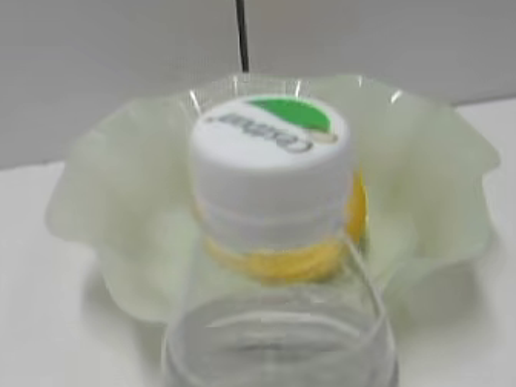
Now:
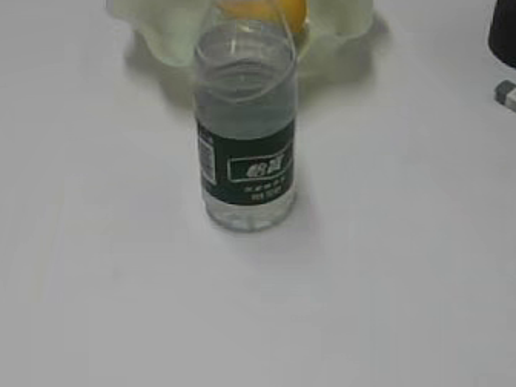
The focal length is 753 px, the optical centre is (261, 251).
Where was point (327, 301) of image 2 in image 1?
out of view
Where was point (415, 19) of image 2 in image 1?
out of view
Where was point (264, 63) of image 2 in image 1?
[324, 386]
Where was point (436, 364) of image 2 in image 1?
out of view
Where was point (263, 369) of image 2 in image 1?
out of view
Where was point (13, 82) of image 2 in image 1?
out of view
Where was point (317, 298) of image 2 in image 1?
out of view
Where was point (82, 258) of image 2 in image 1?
out of view
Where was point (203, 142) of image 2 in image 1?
out of view
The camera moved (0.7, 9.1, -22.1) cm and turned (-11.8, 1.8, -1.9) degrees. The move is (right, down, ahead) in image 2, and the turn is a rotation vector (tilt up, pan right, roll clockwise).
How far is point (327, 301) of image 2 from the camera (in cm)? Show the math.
Same point in image 1: out of view, so can't triangulate
Depth ~ 43.2 cm
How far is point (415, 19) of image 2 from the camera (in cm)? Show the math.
Same point in image 1: out of view, so can't triangulate
Depth ~ 61.8 cm
